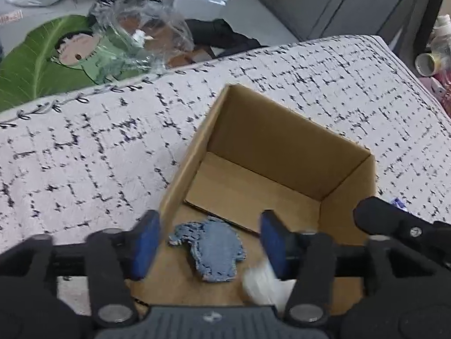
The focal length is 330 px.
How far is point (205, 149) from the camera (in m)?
0.312
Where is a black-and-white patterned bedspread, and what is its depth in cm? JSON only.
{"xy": [39, 162], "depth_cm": 27.2}
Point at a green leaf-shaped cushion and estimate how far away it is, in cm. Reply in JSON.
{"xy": [44, 63], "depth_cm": 91.5}
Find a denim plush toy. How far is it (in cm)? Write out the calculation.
Position in the image: (212, 250)
Edge pixels: (187, 222), (236, 274)
Size in pixels = √((236 - 187)² + (274 - 222)²) = 71 px
Physical size ≈ 6.0 cm
Distance from the camera = focal length × physical size / size in pixels = 330 × 6.0 / 71 = 27.9 cm
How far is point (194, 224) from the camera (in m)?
0.274
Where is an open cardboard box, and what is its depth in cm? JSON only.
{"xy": [284, 154], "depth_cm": 31.2}
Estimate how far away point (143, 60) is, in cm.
102.4
